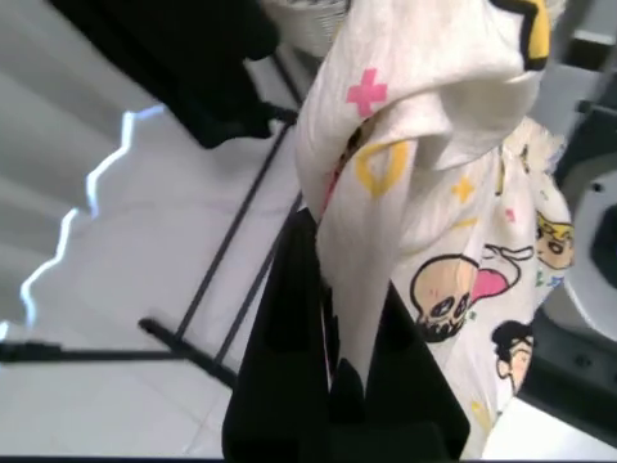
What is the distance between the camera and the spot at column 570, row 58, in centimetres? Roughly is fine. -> 97 cm.
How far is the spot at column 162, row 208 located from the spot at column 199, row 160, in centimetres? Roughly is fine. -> 19 cm.
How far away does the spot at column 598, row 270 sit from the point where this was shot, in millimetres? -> 306 mm.
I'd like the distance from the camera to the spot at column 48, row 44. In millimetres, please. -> 1055 mm.
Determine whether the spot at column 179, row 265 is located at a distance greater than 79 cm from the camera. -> Yes.
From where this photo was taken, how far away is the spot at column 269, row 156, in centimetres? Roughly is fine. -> 124 cm.
